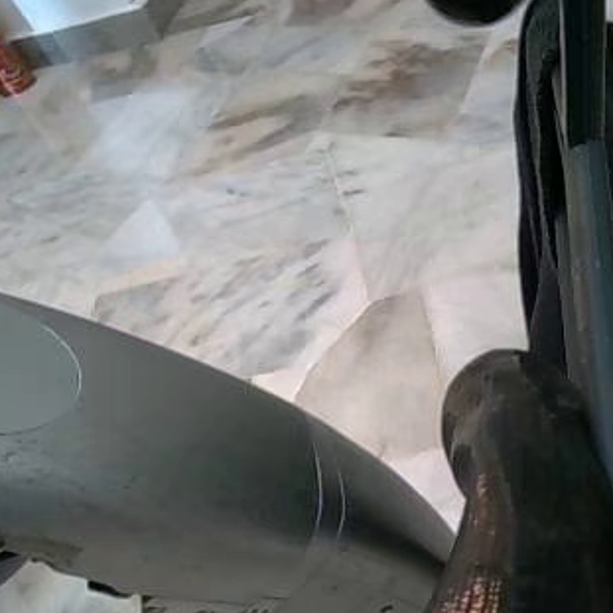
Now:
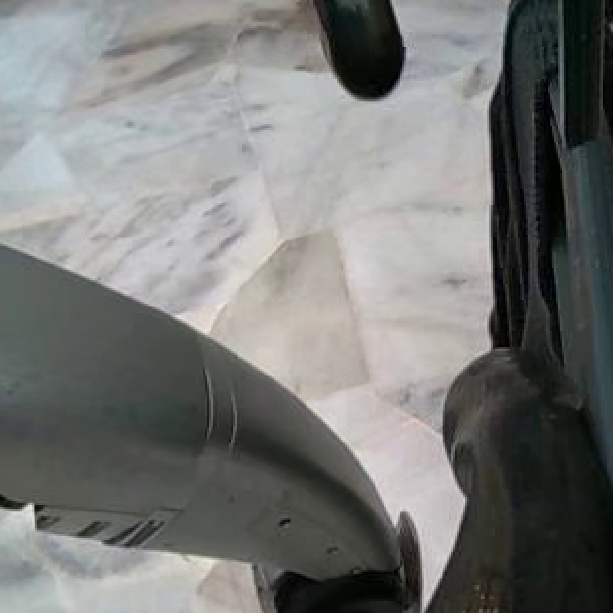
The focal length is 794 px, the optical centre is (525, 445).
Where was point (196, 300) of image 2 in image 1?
[287, 359]
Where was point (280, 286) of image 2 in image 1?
[368, 346]
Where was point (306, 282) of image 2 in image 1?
[394, 342]
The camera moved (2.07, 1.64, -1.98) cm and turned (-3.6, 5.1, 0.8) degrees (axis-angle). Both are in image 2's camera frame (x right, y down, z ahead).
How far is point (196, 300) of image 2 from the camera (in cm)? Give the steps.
Match in image 1: (287, 359)
Lens distortion: small
Corrected for the turn = (287, 359) rotated by (3.6, -5.1, -0.8) degrees = (203, 309)
Shift in y = 309 - 300 = 9 px, too small to triangulate
Estimated depth: about 110.2 cm
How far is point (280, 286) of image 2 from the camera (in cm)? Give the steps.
Match in image 1: (368, 346)
Lens distortion: small
Corrected for the turn = (368, 346) rotated by (3.6, -5.1, -0.8) degrees = (289, 295)
Shift in x = 289 - 280 = 9 px, too small to triangulate
Estimated depth: about 108.6 cm
